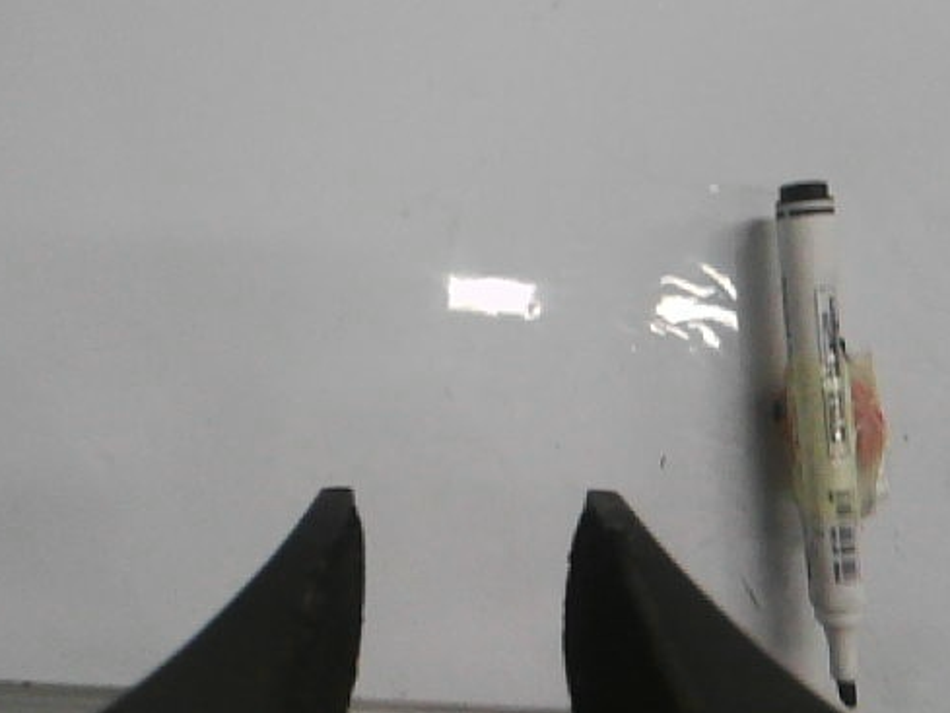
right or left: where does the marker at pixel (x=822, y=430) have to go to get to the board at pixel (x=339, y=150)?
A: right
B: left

B

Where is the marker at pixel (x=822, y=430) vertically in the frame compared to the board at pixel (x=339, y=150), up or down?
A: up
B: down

B

